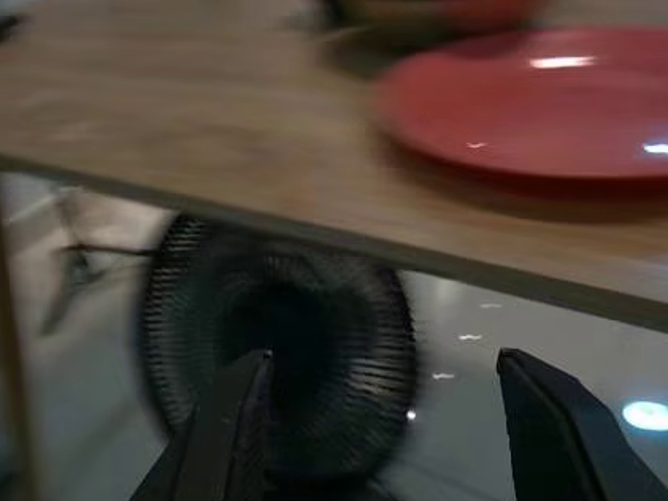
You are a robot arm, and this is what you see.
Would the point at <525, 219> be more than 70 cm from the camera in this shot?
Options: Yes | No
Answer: No
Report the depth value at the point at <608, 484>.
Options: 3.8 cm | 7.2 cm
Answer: 7.2 cm
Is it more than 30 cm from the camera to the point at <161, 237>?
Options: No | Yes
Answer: Yes
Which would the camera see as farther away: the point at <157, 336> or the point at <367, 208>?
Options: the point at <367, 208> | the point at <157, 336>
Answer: the point at <157, 336>
